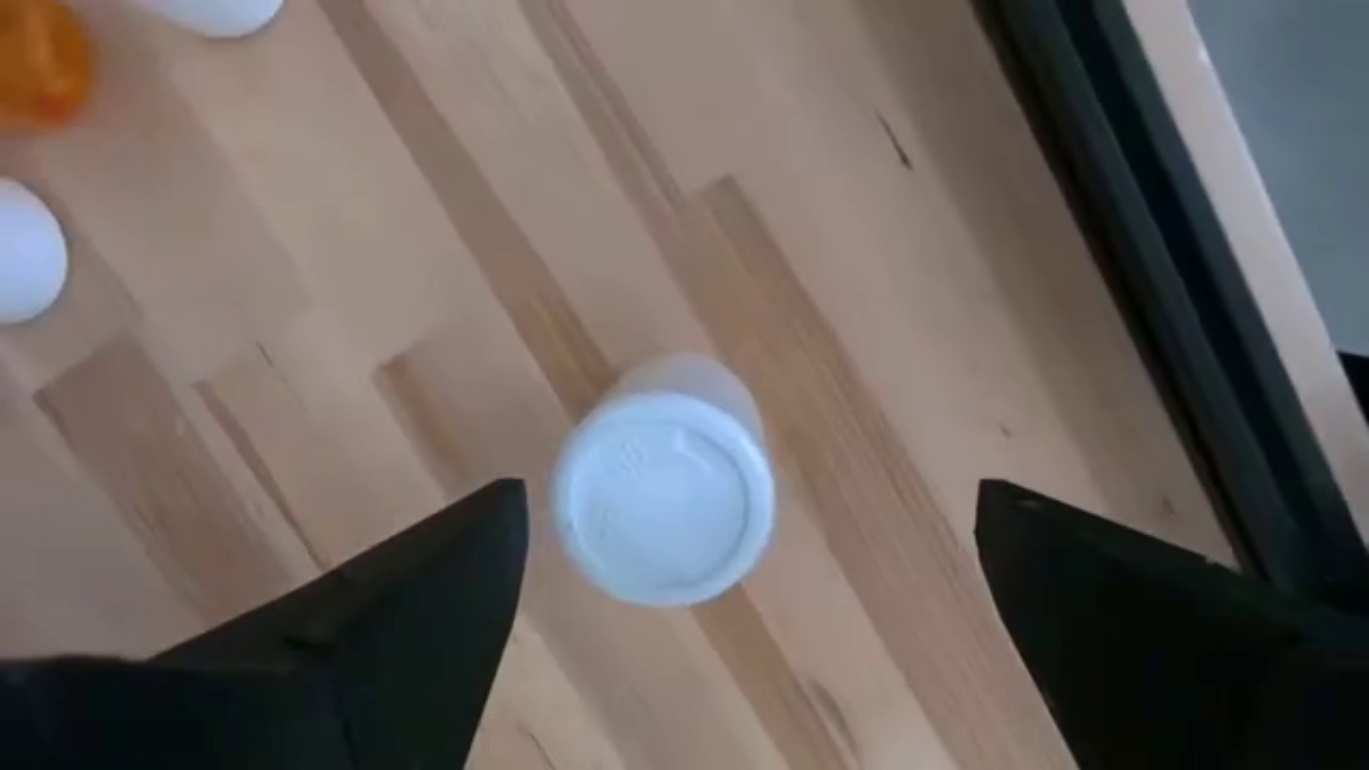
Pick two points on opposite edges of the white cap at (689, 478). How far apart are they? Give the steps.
True size ~ 3.8 cm
Edge pixels: (554, 512), (767, 459)
Apparent size = sqrt((767 - 554)**2 + (512 - 459)**2) = 219 px
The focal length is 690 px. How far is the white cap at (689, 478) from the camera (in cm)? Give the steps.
Distance from the camera = focal length * true size / apparent size = 690 * 3.8 / 219 = 12.0 cm
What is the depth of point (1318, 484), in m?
0.168
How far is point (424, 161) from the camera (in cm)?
17.8
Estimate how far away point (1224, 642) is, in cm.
6.2
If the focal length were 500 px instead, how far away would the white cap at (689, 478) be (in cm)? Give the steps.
Distance from the camera = focal length * true size / apparent size = 500 * 3.8 / 219 = 8.7 cm
